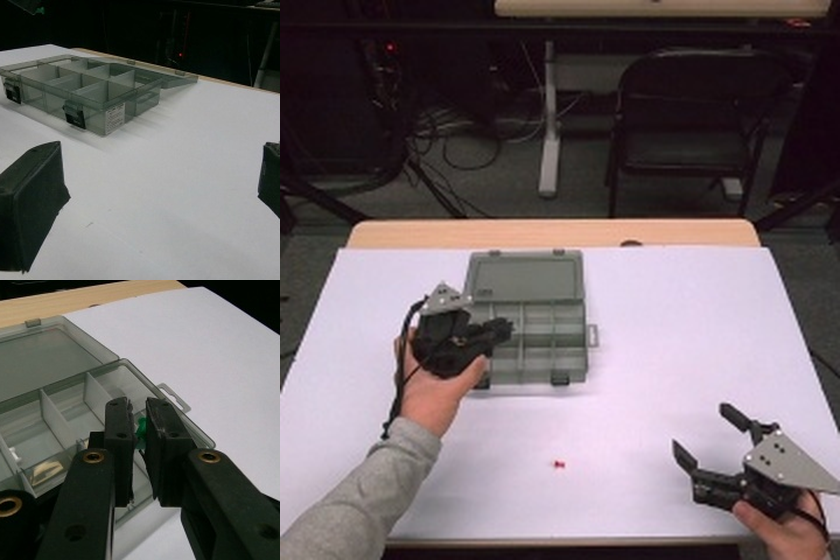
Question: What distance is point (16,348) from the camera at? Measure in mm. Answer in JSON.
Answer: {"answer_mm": 284}

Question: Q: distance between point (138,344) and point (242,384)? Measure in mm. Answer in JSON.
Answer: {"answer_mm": 152}

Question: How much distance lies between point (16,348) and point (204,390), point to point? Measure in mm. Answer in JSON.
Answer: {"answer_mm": 234}

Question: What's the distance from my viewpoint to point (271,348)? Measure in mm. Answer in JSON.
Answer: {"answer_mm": 441}

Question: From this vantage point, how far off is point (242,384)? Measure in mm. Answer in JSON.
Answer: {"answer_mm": 357}

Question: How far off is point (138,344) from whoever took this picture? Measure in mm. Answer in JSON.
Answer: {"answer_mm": 350}

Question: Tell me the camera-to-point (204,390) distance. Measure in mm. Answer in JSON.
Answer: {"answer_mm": 328}

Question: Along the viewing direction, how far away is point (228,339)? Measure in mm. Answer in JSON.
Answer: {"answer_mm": 423}

